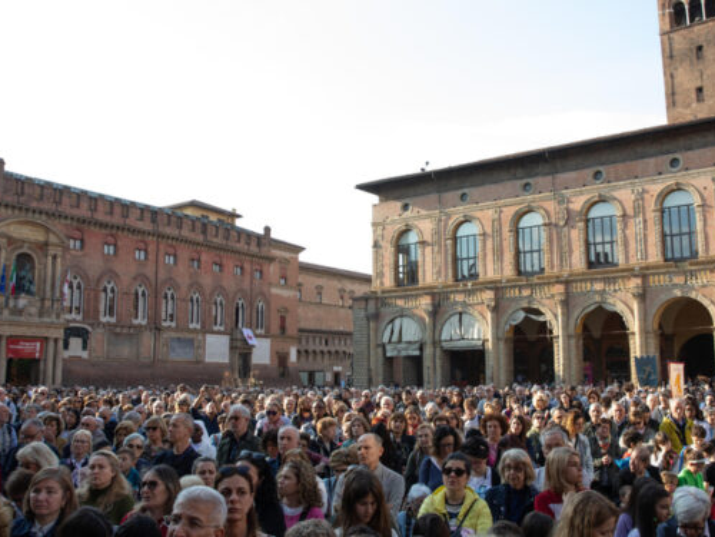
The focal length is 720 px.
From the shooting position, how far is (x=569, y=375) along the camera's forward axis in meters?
32.9

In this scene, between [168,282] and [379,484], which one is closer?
[379,484]

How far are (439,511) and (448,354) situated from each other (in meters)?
32.8

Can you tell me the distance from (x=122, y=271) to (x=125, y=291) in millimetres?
1270

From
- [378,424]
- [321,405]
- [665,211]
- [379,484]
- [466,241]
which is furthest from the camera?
[466,241]

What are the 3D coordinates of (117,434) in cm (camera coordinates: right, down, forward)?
(-300, 209, 928)

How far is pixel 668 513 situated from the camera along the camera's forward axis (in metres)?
4.86

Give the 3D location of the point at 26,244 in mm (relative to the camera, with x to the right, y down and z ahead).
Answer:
(-18182, -1339, 41070)

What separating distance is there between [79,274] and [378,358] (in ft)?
60.7

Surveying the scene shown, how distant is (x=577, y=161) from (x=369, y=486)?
31.5 metres

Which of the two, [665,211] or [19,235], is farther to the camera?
[19,235]

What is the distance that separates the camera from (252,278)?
5558 cm

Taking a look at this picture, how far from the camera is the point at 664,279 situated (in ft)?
101

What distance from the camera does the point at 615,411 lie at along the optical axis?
11.5 meters

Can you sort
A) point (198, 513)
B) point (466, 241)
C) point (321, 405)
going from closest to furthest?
point (198, 513)
point (321, 405)
point (466, 241)

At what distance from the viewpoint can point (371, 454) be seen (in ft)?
21.4

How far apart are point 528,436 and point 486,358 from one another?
2656cm

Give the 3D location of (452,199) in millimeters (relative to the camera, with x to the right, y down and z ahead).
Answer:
(5057, -3638, 37756)

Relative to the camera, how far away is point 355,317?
41.3 metres

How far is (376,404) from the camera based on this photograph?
15.7m

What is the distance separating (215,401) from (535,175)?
24253 mm

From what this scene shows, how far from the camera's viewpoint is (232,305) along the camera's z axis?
53.6m
